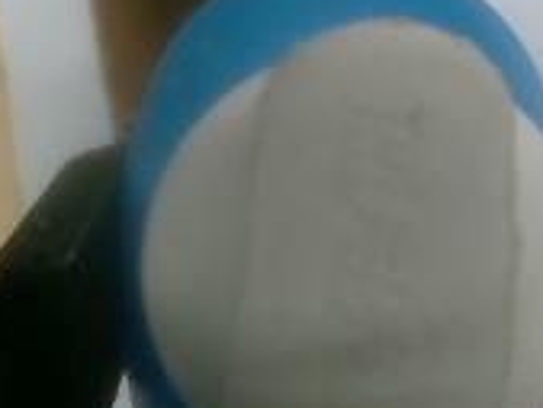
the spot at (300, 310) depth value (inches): 2.7
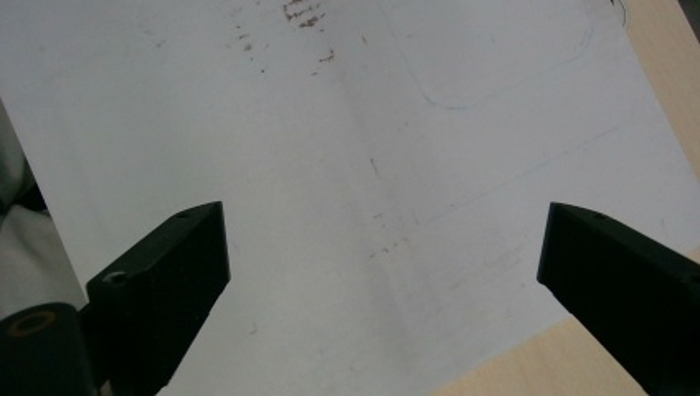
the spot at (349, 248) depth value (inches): 11.2
